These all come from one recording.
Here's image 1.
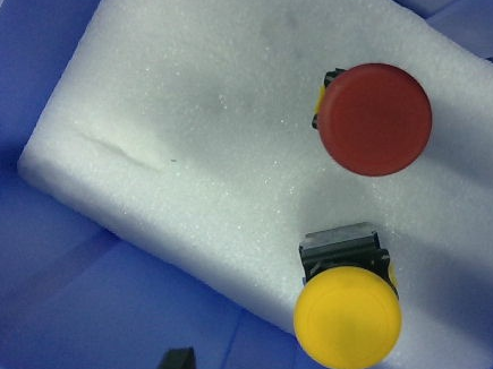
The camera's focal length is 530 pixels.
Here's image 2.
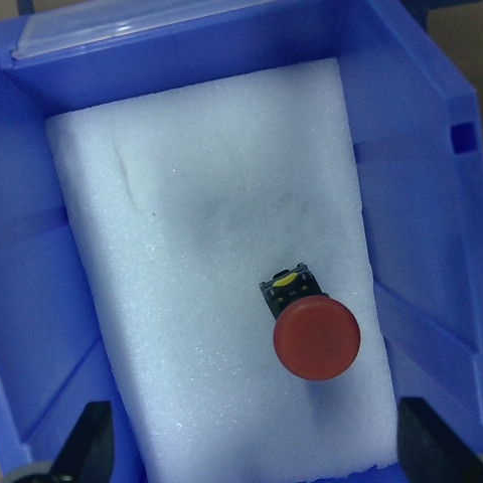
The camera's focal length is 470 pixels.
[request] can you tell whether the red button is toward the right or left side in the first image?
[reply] right
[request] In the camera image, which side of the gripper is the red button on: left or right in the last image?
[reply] right
